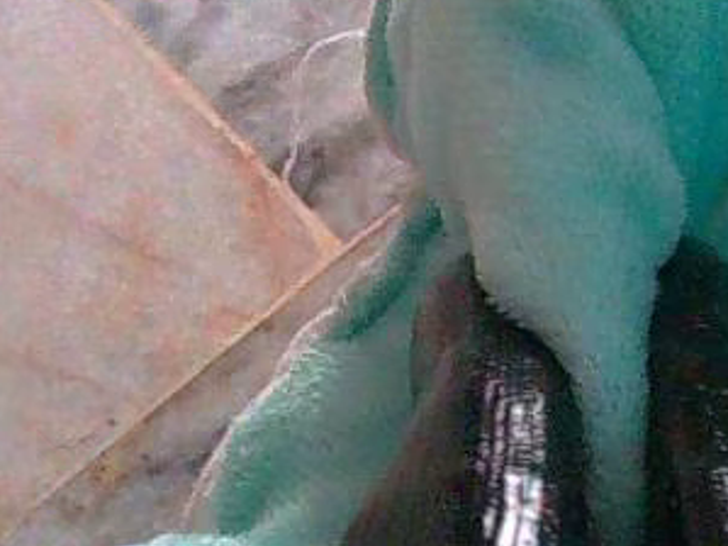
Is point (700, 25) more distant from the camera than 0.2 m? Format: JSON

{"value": false}

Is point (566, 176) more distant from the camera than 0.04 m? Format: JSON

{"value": true}

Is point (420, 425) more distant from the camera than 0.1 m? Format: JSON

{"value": false}

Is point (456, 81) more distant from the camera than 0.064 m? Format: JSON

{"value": true}

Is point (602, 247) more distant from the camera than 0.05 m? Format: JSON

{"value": true}

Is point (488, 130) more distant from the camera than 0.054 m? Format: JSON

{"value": true}

